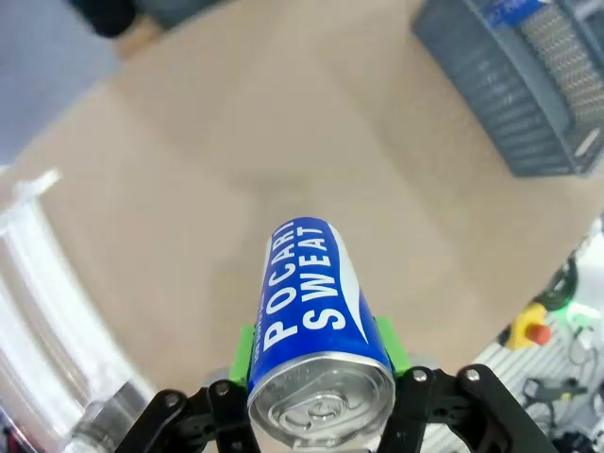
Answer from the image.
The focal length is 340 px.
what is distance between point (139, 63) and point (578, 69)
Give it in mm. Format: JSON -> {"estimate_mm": 634}
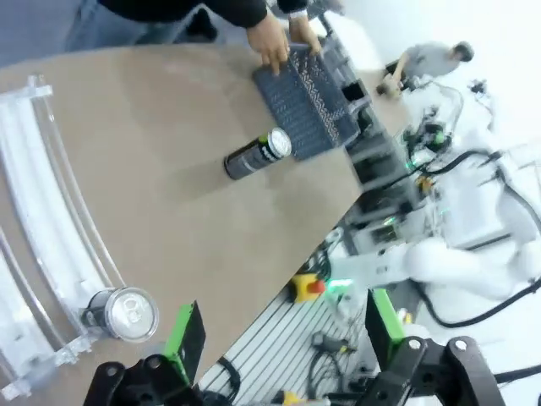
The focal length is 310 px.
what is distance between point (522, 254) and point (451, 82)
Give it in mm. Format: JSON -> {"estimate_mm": 3335}
